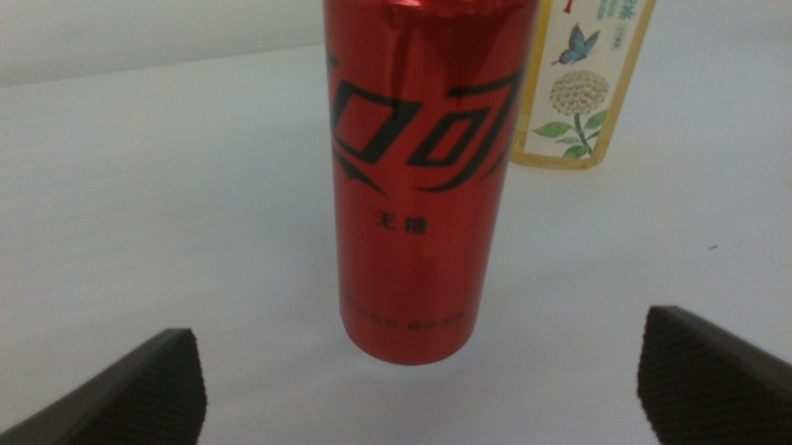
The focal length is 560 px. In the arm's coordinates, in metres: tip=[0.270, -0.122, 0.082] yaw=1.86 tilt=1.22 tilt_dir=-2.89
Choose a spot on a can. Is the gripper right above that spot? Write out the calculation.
Can: at (421, 186)
Where the gripper would land: below the picture
Error right in the picture ≈ 0.003 m
Error up in the picture ≈ 0.056 m
Picture right, in the arm's axes = (cos(yaw), sin(yaw)) = (cos(1.86), sin(1.86)) = (-0.285, 0.958)
Picture up, in the arm's axes = (-sin(yaw), cos(yaw)) = (-0.958, -0.285)
Move = error right × picture right + error up × picture up = 0.003 × (-0.285, 0.958) + 0.056 × (-0.958, -0.285) = (-0.055, -0.013) m
Goal = tip + move = (0.270, -0.122) + (-0.055, -0.013) = (0.215, -0.135) m
Distance to move = √((-0.055)² + (-0.013)²) = 0.057 m
Lined up (within 0.02 m)? 0.057 ≥ 0.02, so no
